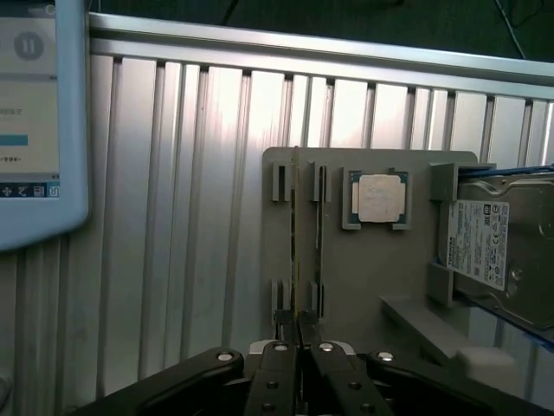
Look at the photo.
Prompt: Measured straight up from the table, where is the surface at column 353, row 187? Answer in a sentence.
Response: Measured up from the table, the surface at column 353, row 187 is at 2.1 centimetres.

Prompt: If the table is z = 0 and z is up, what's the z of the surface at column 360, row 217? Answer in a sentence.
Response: Relative to the table, the height of the surface at column 360, row 217 is 2.2 centimetres.

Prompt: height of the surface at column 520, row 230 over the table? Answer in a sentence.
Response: The surface at column 520, row 230 is 11.7 centimetres above the table.

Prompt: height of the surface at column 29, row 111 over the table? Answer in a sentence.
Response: Measured up from the table, the surface at column 29, row 111 is at 3.1 centimetres.

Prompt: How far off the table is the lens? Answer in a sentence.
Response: The camera is 32.7 centimetres above the table.

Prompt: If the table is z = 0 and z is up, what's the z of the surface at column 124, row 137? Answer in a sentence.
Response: The surface at column 124, row 137 is 0.0 centimetres above the table.

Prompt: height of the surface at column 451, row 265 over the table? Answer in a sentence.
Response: Measured up from the table, the surface at column 451, row 265 is at 3.9 centimetres.

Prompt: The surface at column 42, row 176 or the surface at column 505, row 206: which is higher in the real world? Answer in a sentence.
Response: Of the surface at column 42, row 176 and the surface at column 505, row 206, the surface at column 505, row 206 is higher.

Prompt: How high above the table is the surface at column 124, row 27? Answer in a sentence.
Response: The surface at column 124, row 27 is 0.0 centimetres above the table.

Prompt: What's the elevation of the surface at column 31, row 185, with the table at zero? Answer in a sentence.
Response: Measured up from the table, the surface at column 31, row 185 is at 3.2 centimetres.

